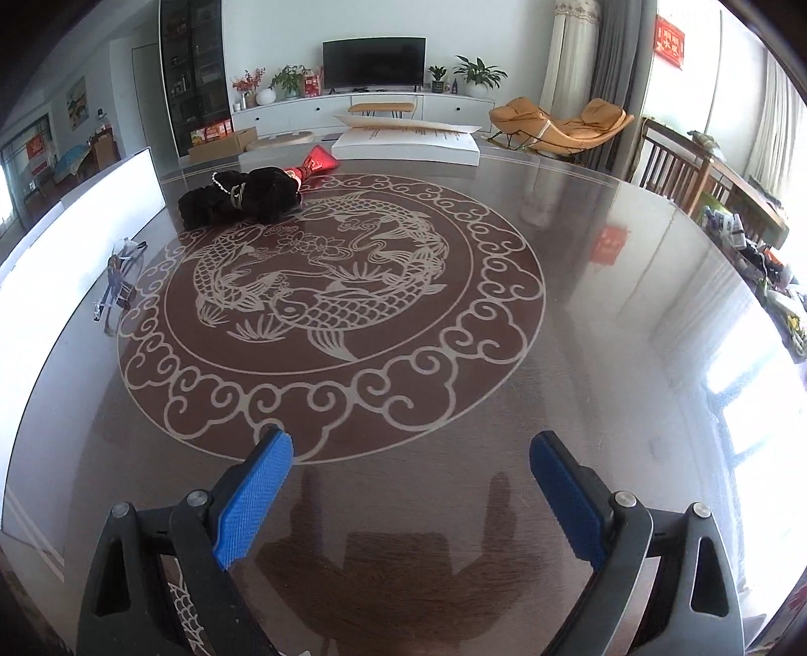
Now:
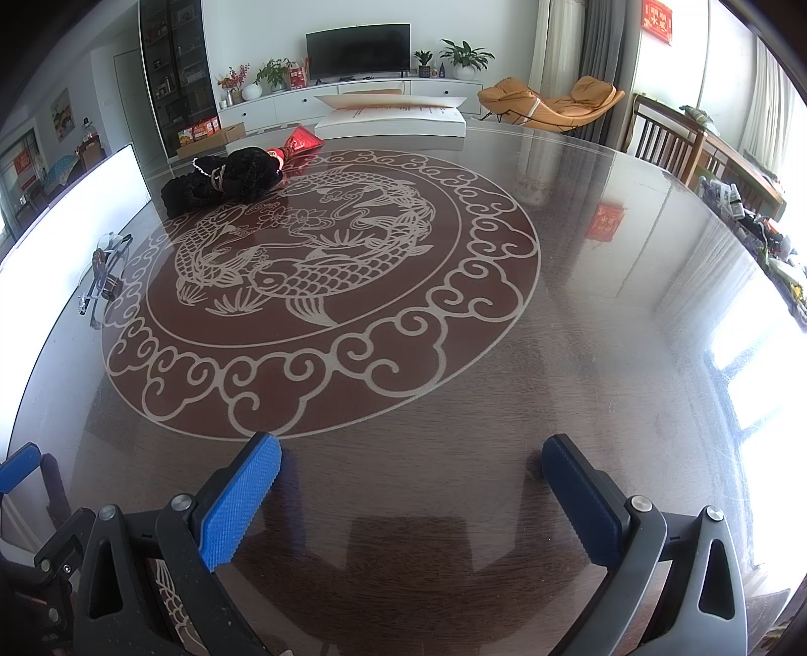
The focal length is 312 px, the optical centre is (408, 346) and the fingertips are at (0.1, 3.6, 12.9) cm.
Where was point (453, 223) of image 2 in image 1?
[465, 262]
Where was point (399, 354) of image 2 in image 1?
[413, 392]
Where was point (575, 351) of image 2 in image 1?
[573, 392]
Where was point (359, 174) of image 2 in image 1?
[376, 203]
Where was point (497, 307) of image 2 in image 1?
[503, 349]
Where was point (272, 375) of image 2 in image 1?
[295, 404]
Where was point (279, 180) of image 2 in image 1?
[297, 202]
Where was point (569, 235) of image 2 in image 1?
[572, 270]
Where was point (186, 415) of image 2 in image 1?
[211, 436]
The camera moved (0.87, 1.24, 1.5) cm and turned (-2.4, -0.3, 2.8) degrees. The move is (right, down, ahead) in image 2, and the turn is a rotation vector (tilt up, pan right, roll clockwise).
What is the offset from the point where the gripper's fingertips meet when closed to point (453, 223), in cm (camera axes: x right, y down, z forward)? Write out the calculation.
Same point in image 1: (465, 262)
Lens distortion: too large to triangulate
Depth by eye ≈ 20.6 cm
Right of the camera ≈ 3.2 cm
Down from the camera ≈ -8.7 cm
Offset = (right, down, depth) - fingertips = (3.2, -8.7, 20.6) - (0.1, 3.6, 12.9) = (3.1, -12.3, 7.7) cm
Between the fingers? no
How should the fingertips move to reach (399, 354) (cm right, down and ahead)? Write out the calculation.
Same point in image 1: (413, 392)
Lens distortion: small
Corrected for the turn = (413, 392) rotated by (2.4, 0.3, -2.8) degrees = (417, 378)
Parallax in y = 378 - 354 = 24 px
Pixels from centre = 378 - 346 = 32 px
Depth = (focal length * move down - pixels from centre * move ahead) / parallax = (312 * 1.24 - 32 * 1.5) / 24 = (386.88 - 48) / 24 = 338.88 / 24 = 14.1 cm
Right of the camera = (x - centre x) * depth / focal length = (399 - 408) * 14.1 / 312 = -0.4 cm
Down from the camera = (y - centre y) * depth / focal length = (354 - 346) * 14.1 / 312 = 0.4 cm
Offset = (right, down, depth) - fingertips = (-0.4, 0.4, 14.1) - (0.1, 3.6, 12.9) = (-0.5, -3.2, 1.2) cm
Between the fingers? no
